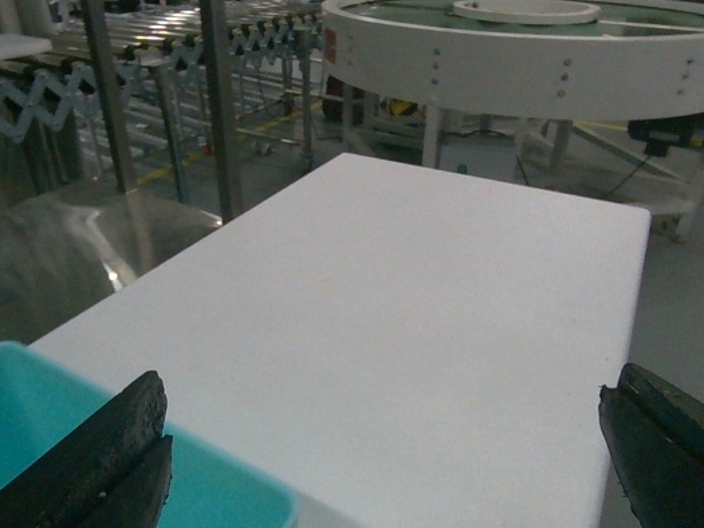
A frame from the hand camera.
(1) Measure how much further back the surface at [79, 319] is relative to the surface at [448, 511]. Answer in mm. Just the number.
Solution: 170
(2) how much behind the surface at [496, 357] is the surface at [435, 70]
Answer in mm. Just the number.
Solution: 1171
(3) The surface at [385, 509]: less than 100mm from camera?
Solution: no
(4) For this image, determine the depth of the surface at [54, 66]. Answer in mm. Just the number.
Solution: 1428
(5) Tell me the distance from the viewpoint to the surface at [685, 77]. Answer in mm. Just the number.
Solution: 1611
